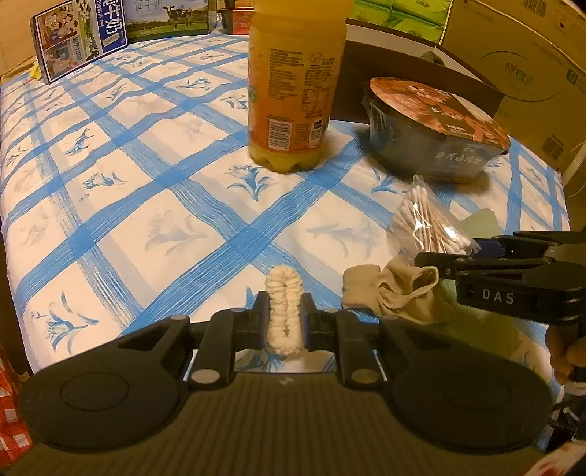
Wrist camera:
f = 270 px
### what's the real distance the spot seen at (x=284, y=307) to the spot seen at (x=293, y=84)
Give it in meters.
0.173

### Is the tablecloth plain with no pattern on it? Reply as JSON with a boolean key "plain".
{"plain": false}

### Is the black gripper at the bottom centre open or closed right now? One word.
Closed

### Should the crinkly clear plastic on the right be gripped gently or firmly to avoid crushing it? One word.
Gently

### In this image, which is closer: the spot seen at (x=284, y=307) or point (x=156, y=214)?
spot seen at (x=284, y=307)

